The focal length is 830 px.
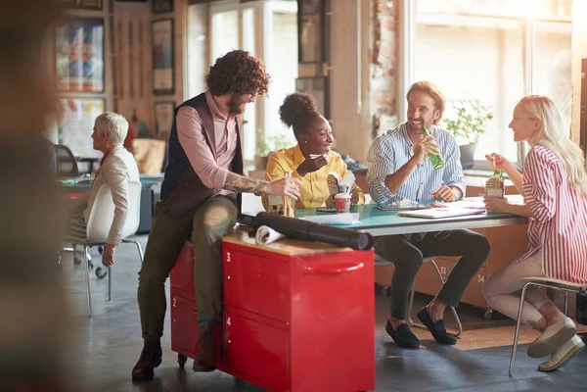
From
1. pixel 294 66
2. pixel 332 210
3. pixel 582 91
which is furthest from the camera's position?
pixel 294 66

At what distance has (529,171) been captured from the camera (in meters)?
3.72

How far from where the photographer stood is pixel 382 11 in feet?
24.5

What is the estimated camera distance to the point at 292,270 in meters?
3.04

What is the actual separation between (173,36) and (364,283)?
26.7ft

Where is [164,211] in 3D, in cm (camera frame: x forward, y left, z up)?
(369, 57, -7)

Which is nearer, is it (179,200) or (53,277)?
(53,277)

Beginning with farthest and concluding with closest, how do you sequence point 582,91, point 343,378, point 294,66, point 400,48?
point 294,66
point 400,48
point 582,91
point 343,378

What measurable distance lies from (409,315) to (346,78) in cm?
363

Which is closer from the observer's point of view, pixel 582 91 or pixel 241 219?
pixel 241 219

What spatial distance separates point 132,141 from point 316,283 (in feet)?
25.3

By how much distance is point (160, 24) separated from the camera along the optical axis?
11.0 meters

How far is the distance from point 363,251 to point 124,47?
8793 mm

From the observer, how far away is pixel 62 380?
36cm

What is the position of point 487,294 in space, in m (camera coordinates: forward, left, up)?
(4.01, -0.94, -0.47)

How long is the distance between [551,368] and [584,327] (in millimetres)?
1007

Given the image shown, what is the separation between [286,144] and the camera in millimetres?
9227

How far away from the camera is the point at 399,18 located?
7434mm

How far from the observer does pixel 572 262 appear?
12.1 feet

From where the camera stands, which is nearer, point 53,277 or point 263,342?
point 53,277

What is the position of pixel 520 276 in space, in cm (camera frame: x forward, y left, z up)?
(382, -104, -37)

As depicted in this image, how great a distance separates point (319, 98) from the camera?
26.7ft

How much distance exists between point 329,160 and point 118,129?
1.60 metres
